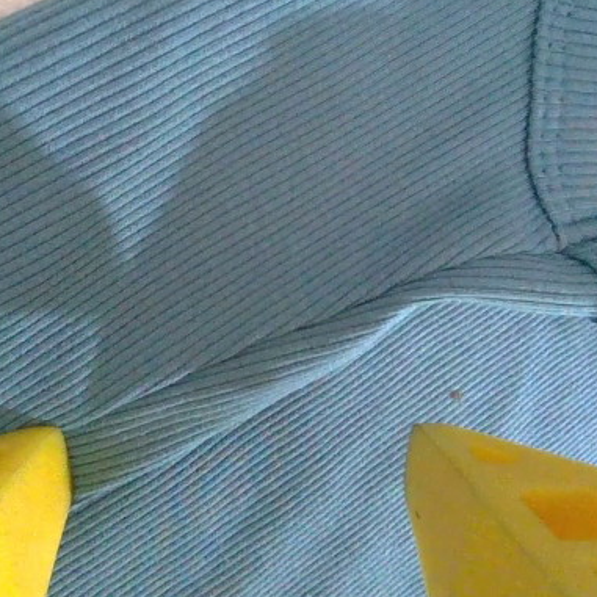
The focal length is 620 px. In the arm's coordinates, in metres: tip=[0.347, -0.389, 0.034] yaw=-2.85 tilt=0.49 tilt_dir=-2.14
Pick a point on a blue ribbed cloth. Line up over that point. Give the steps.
Blue ribbed cloth: at (369, 163)
Where the gripper would land: (215, 434)
Error right in the picture ≈ 0.030 m
Error up in the picture ≈ 0.043 m
Picture right, in the arm's axes = (cos(yaw), sin(yaw)) = (cos(-2.85), sin(-2.85)) = (-0.958, -0.287)
Picture up, in the arm's axes = (-sin(yaw), cos(yaw)) = (0.287, -0.958)
Move = error right · picture right + error up · picture up = 0.030 · (-0.958, -0.287) + 0.043 · (0.287, -0.958) = (-0.016, -0.050) m
Target = tip + move = (0.347, -0.389) + (-0.016, -0.050) = (0.331, -0.439) m
Distance to move = √((-0.016)² + (-0.050)²) = 0.052 m
Already lined up (within 0.02 m)? 0.052 ≥ 0.02, so no
